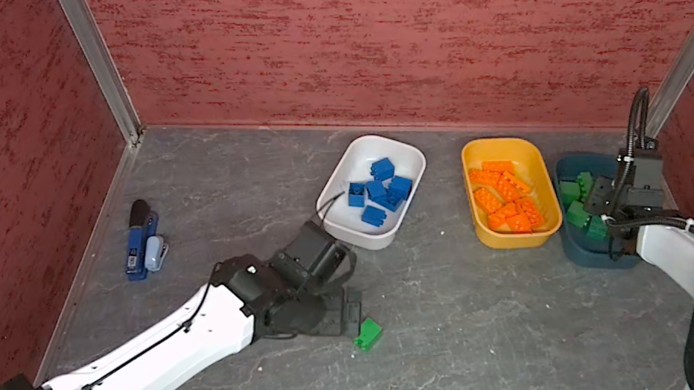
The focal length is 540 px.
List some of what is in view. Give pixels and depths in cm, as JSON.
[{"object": "blue lego", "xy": [399, 188], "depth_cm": 109.7}, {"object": "orange lego", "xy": [508, 221], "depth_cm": 107.9}, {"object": "green lego large", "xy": [367, 332], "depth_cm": 90.4}, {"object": "orange lego", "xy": [484, 195], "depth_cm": 109.8}, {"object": "blue lego long", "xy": [383, 167], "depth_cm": 114.2}, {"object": "yellow plastic bin", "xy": [526, 155], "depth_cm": 113.7}]
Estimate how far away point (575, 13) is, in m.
1.042
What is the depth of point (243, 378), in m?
0.880
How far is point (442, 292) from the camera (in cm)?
98.3
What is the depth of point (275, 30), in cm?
106.8
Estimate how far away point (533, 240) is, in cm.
103.4
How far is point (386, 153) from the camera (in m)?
1.134
